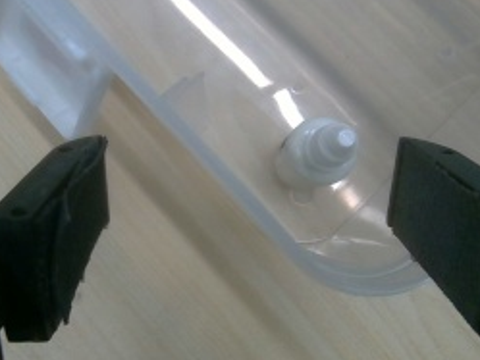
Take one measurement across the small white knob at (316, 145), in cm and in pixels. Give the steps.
Real span ≈ 3.1 cm
Endpoints: (316, 118), (316, 187)
Apparent span = 187 − 118 = 69 px
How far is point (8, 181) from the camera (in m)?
0.237
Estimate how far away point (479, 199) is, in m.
0.073
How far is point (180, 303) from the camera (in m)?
0.225
